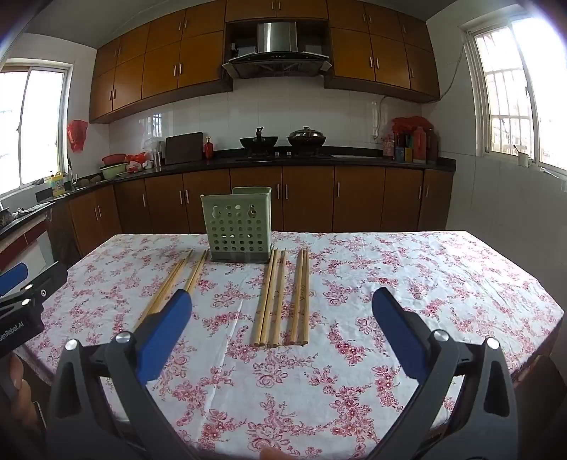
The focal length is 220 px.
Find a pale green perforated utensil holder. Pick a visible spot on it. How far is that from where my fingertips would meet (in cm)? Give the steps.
Where the fingertips would meet: pixel (284, 291), depth ≈ 12.9 cm
Pale green perforated utensil holder: pixel (237, 219), depth ≈ 40.1 cm
Ahead = object depth - fingertip depth = 40.1 - 12.9 = 27.2 cm
Right of the fingertips ≈ -8.6 cm
Down from the fingertips ≈ -5.8 cm
Straight-line distance = sqrt(ahead^2 + right^2 + down^2) = sqrt(27.2^2 + (-8.6)^2 + (-5.8)^2) = 29.1 cm
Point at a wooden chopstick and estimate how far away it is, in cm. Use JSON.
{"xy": [258, 320], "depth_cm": 28.3}
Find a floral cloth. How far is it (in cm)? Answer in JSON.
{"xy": [327, 398], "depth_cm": 16.9}
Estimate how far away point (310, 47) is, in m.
1.572
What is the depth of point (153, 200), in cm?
154.4
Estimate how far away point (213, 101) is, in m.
1.779
